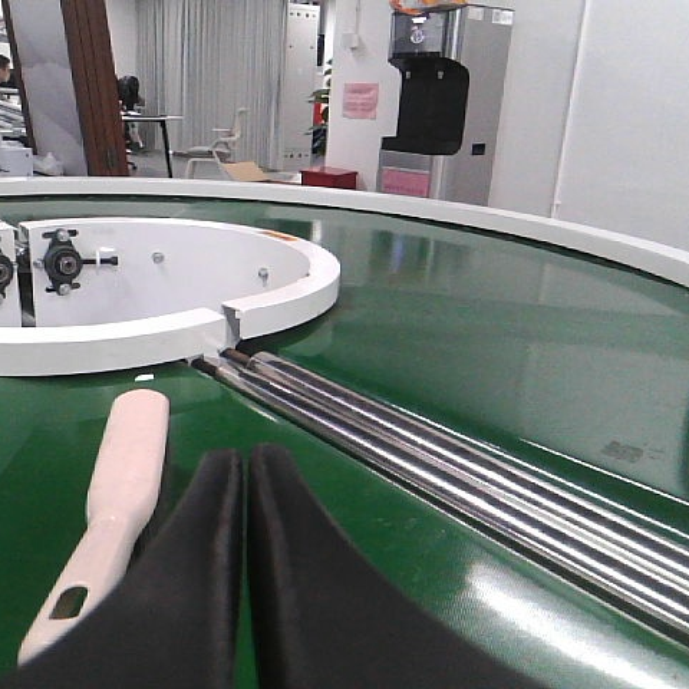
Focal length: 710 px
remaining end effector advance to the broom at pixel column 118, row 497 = 0.199 meters
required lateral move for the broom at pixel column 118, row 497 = left
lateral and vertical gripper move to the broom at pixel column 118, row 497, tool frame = 0.059 meters left, then 0.140 meters down
